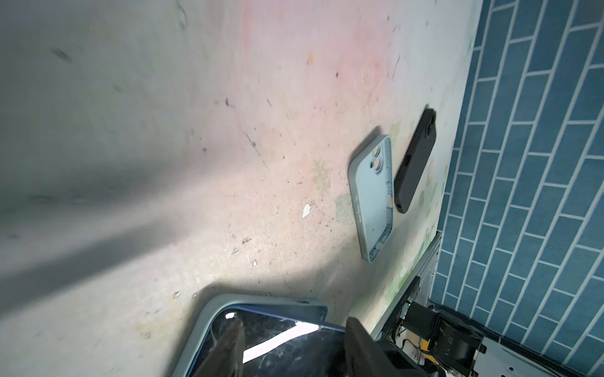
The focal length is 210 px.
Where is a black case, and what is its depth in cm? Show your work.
Location: (424, 136)
Endpoints: (396, 207), (434, 111)
Span in the image = √((434 − 396)² + (207 − 111)²) = 103 px
True span ≈ 15.7 cm
Depth = focal length × true span ÷ span in the image = 210 × 15.7 ÷ 103 = 32.0 cm
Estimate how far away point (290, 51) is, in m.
0.137
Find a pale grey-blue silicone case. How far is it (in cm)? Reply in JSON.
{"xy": [372, 189], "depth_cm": 25.7}
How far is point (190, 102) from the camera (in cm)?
10.4
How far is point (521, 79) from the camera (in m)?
0.470
